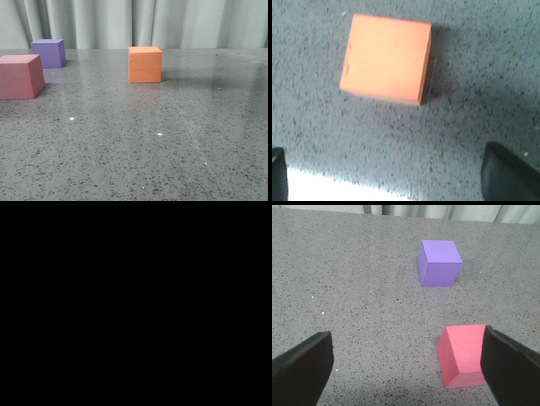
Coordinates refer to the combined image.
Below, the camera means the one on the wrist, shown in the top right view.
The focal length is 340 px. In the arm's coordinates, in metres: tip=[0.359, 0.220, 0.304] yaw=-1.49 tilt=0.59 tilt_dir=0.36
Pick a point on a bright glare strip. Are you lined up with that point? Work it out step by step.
Bright glare strip: pixel (358, 200)
Going straight down, the gripper lands at: (430, 156)
Gap right in the image ≈ -0.064 m
Gap up in the image ≈ -0.036 m
Image right, in the arm's axes = (cos(yaw), sin(yaw)) = (cos(-1.49), sin(-1.49)) = (0.081, -0.997)
Image up, in the arm's axes = (-sin(yaw), cos(yaw)) = (0.997, 0.081)
Move = gap right × image right + gap up × image up = -0.064 × (0.081, -0.997) + (-0.036) × (0.997, 0.081) = (-0.041, 0.061) m
Target = tip + move = (0.359, 0.220) + (-0.041, 0.061) = (0.318, 0.281) m
Length of the move = √((-0.041)² + 0.061²) = 0.073 m
Lined up (within 0.02 m)? 0.073 ≥ 0.02, so no
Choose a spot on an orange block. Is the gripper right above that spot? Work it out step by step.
Orange block: pixel (386, 59)
Going straight down, the gripper lands at: (430, 156)
Gap right in the image ≈ -0.024 m
Gap up in the image ≈ 0.072 m
Image right, in the arm's axes = (cos(yaw), sin(yaw)) = (cos(-1.49), sin(-1.49)) = (0.081, -0.997)
Image up, in the arm's axes = (-sin(yaw), cos(yaw)) = (0.997, 0.081)
Move = gap right × image right + gap up × image up = -0.024 × (0.081, -0.997) + 0.072 × (0.997, 0.081) = (0.070, 0.030) m
Target = tip + move = (0.359, 0.220) + (0.070, 0.030) = (0.429, 0.250) m
Length of the move = √(0.070² + 0.030²) = 0.076 m
Lined up (within 0.02 m)? 0.076 ≥ 0.02, so no
